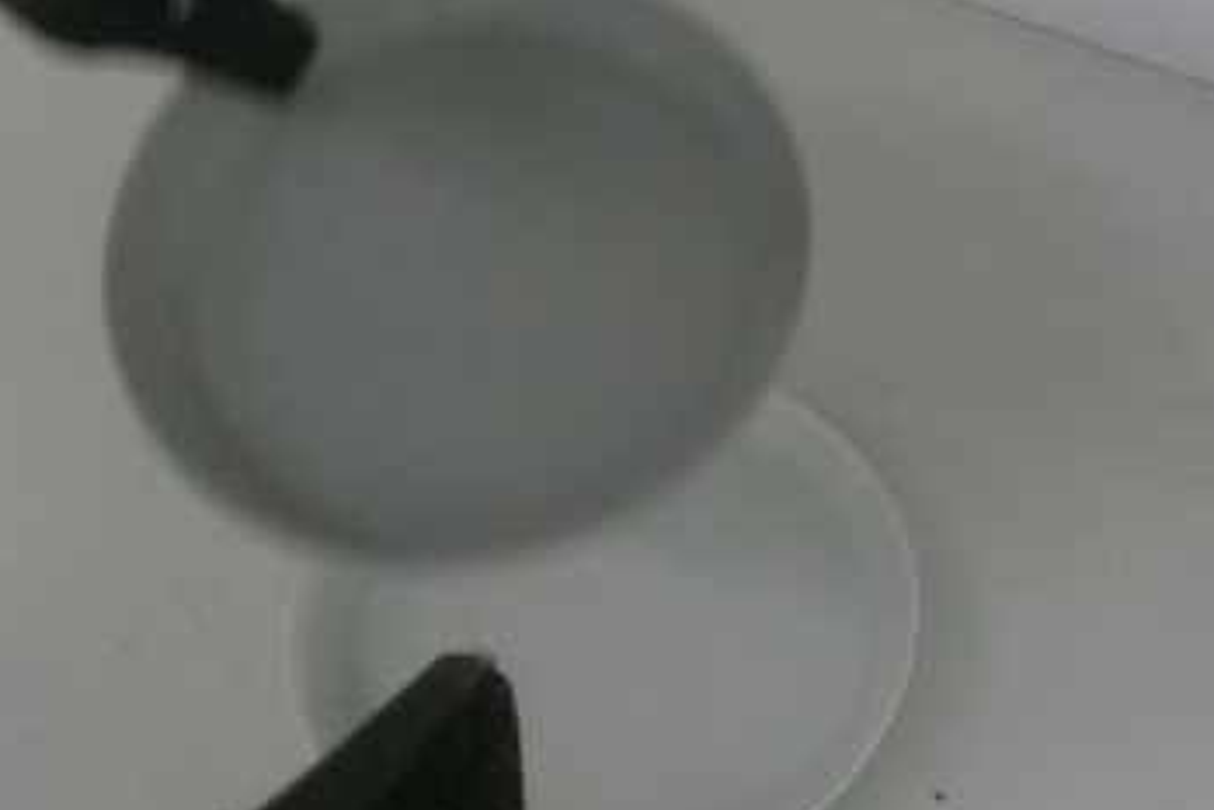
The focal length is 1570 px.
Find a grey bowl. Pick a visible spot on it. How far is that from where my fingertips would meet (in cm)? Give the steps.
Where the fingertips would meet: at (912, 756), depth ~ 11.9 cm
Grey bowl: at (464, 255), depth ~ 44.4 cm
Ahead = object depth - fingertip depth = 44.4 - 11.9 = 32.5 cm
Right of the fingertips ~ -10.8 cm
Down from the fingertips ~ -5.5 cm
Distance = sqrt(ahead**2 + right**2 + down**2) = sqrt(32.5**2 + (-10.8)**2 + (-5.5)**2) = 34.7 cm
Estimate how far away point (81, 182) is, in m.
0.631
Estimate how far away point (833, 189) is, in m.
0.628
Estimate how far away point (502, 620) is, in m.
0.497
